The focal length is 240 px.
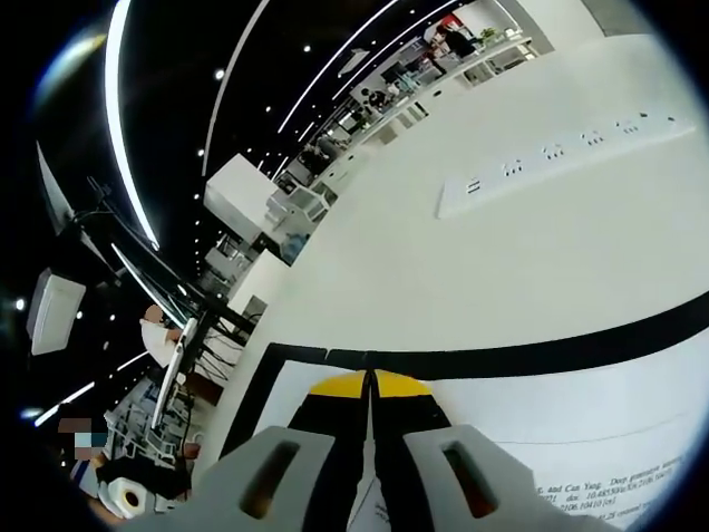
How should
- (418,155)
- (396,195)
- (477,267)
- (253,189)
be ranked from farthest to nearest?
(253,189), (418,155), (396,195), (477,267)

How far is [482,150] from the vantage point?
0.21 metres

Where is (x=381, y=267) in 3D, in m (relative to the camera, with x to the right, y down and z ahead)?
(0.026, 0.001, 0.223)

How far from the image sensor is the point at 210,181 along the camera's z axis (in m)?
3.62

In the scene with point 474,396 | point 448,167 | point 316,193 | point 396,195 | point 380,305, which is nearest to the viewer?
point 474,396

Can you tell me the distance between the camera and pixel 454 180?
222 mm

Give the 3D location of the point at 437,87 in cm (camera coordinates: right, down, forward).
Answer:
(66.1, -147.9, 143.8)

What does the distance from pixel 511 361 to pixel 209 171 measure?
4966mm

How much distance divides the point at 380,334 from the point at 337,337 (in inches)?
2.15

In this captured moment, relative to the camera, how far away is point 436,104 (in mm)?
1547

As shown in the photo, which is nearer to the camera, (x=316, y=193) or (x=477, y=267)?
(x=477, y=267)

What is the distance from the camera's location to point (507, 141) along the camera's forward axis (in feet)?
0.60

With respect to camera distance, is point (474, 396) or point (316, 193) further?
point (316, 193)

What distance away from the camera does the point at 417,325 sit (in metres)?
0.14

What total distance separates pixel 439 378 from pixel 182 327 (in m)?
0.46

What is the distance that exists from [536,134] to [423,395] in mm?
243

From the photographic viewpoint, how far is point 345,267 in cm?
29.7

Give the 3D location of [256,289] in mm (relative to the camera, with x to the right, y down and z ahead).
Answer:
(-797, 188, 1801)

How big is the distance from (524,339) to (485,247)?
0.233 ft

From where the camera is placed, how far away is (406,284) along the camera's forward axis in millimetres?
175

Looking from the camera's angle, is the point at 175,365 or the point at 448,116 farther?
the point at 448,116

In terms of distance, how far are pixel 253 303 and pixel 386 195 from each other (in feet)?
5.68

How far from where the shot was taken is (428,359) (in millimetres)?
114
